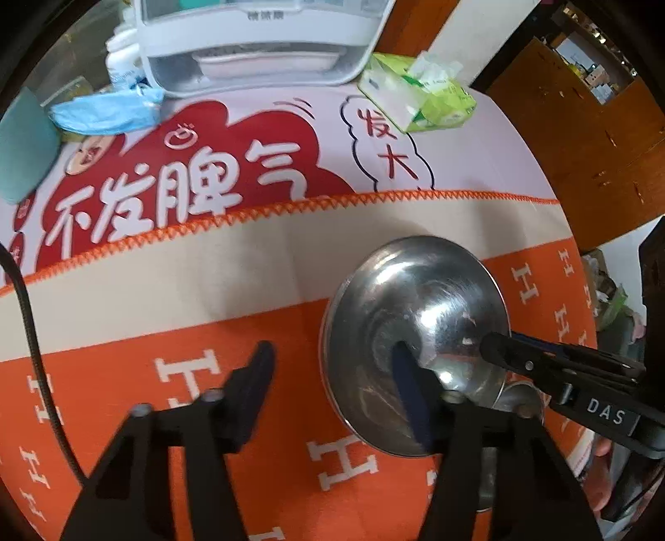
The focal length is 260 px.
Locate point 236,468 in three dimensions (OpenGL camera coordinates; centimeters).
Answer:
(-6.6, -13.0, -13.5)

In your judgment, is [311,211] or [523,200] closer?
[311,211]

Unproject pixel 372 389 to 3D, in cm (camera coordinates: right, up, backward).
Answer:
(2.1, -5.4, -12.0)

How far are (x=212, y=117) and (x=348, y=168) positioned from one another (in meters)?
0.153

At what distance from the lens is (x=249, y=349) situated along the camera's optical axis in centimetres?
16.1

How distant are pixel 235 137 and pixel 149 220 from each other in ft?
0.358

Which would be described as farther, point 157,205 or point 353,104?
point 353,104

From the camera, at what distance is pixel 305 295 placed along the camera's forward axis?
0.180 meters

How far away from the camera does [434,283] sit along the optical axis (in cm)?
13.6

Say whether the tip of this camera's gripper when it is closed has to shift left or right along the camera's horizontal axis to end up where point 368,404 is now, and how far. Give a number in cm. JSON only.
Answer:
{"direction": "right", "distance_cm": 1.9}

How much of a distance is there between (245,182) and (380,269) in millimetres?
139

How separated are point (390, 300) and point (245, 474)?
0.510 feet

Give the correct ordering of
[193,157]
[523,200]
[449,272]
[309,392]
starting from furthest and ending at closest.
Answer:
[523,200], [193,157], [309,392], [449,272]

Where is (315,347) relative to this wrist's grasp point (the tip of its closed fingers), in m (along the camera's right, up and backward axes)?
(-0.010, -0.010, -0.041)

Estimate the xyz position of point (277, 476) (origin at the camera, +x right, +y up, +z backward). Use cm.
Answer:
(-3.8, -13.8, -14.0)

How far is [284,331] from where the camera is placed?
0.170 meters

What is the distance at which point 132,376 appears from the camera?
0.132 meters

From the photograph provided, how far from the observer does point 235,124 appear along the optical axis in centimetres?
20.5

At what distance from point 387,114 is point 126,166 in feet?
0.960

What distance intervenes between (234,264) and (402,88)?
251 millimetres

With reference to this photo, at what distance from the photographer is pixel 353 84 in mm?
263

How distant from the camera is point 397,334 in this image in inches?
5.30

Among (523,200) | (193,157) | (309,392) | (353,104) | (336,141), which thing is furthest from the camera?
(523,200)

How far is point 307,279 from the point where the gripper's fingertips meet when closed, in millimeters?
66

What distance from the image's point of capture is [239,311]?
165 mm

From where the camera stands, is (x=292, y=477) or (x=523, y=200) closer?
(x=292, y=477)

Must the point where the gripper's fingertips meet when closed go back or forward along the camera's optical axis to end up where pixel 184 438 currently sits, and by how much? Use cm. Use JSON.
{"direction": "back", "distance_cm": 7.7}
